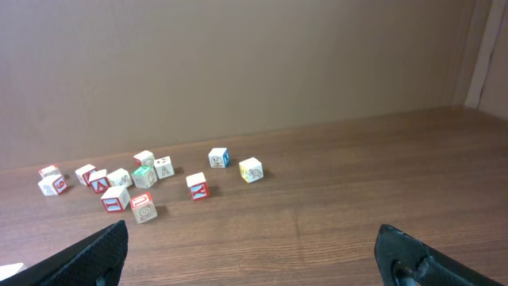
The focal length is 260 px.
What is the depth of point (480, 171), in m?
0.396
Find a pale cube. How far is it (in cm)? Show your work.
Pixel: (163, 165)
Edge pixels: (161, 158), (166, 177)
Span in the image = √((166 - 161)² + (177 - 158)²) = 20 px
True span ≈ 3.9 cm
Depth = focal length × true span / span in the image = 260 × 3.9 / 20 = 50.7 cm
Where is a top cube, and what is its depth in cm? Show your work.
Pixel: (219, 153)
Edge pixels: (209, 157), (228, 157)
Span in the image = 228 - 209 = 19 px
True span ≈ 3.9 cm
Depth = focal length × true span / span in the image = 260 × 3.9 / 19 = 53.4 cm
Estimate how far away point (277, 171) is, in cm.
47.3
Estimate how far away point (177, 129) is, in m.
0.633
